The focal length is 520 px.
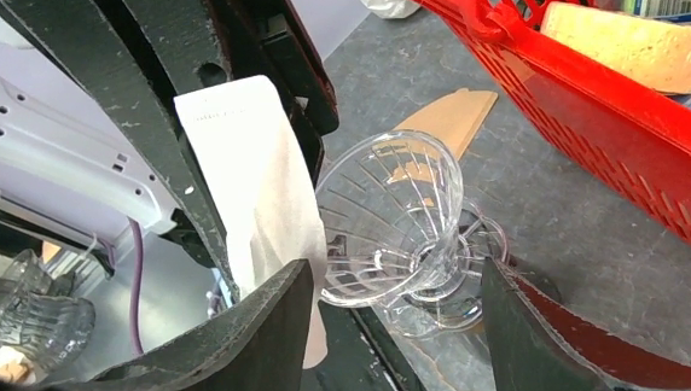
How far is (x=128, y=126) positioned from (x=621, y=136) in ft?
0.758

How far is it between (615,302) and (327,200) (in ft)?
0.777

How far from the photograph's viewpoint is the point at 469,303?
1.005 ft

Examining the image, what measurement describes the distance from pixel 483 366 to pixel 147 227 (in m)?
0.333

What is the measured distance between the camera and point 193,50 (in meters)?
0.151

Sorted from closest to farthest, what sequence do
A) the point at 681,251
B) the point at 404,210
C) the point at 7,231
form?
1. the point at 404,210
2. the point at 681,251
3. the point at 7,231

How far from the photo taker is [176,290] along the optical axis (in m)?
0.724

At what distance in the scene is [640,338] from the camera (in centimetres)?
35.1

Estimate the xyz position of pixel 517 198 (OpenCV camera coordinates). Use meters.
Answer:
(0.161, 0.003, 0.471)

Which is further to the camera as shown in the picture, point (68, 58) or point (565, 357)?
point (68, 58)

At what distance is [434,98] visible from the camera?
1.978ft

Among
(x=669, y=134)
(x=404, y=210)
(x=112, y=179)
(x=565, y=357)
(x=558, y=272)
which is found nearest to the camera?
(x=565, y=357)

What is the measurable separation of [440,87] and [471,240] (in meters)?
0.333

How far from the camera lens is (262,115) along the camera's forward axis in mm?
146

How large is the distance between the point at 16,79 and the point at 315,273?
0.710m

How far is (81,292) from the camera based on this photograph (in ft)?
2.853

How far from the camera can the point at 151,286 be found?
766 mm

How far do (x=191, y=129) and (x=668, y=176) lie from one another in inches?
8.98

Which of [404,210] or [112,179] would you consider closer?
[404,210]

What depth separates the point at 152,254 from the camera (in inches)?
31.65

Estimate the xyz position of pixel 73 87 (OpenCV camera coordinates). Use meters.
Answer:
(-0.362, -0.144, 0.743)

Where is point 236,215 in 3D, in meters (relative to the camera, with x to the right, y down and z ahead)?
(-0.031, 0.006, 0.153)

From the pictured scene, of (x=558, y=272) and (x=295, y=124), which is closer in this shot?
(x=295, y=124)
